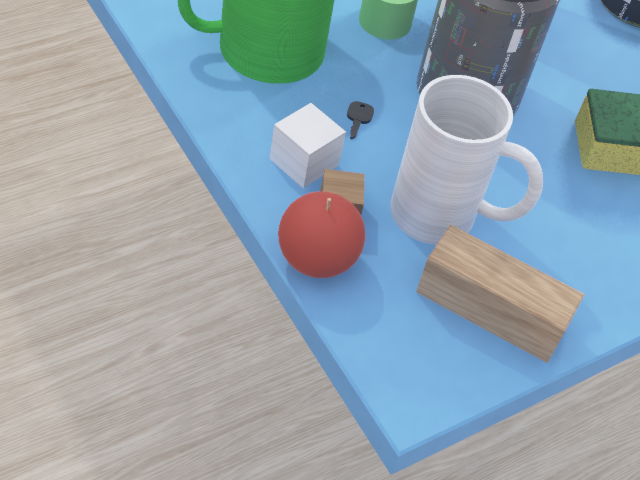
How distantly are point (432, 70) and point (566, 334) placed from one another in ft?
0.779

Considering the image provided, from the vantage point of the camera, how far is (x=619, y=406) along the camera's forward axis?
1738mm

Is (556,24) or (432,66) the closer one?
(432,66)

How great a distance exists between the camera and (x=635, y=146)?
851 millimetres

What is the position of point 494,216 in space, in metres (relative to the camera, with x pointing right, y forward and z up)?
(0.127, 0.792, 0.017)

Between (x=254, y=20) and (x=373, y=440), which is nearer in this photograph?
(x=373, y=440)

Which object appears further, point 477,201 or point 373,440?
point 477,201

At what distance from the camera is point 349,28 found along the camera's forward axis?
942 millimetres

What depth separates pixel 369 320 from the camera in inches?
29.69

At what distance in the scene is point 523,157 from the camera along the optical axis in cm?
74.1

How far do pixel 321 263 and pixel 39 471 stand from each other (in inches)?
37.45

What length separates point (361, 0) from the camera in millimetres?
968

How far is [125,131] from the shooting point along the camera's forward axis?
1966 mm

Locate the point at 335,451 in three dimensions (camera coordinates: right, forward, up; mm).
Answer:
(23, 1622, -315)

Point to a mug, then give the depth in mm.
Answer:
(456,165), 737 mm

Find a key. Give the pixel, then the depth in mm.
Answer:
(359,115), 873 mm

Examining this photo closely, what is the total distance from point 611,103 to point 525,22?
12.2cm

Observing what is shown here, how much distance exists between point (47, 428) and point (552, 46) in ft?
3.194

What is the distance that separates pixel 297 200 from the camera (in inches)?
29.57
